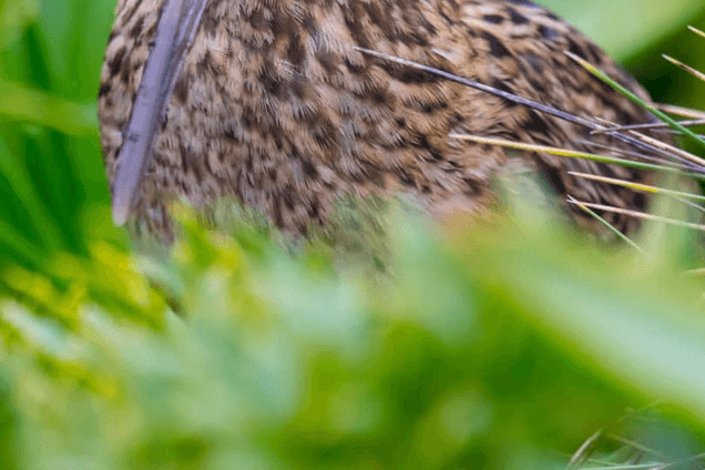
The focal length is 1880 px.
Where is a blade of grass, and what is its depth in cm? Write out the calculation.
Pixel: (575, 153)
Endpoints: (449, 135), (704, 173)
Size in pixels = sqrt((704 - 449)^2 + (173 - 135)^2) = 258 px
True size ≈ 3.3 cm
Distance from the camera = focal length * true size / size in pixels = 1880 * 3.3 / 258 = 24.0 cm
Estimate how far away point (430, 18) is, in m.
0.294
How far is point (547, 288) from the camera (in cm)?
16.5
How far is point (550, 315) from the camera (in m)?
0.166
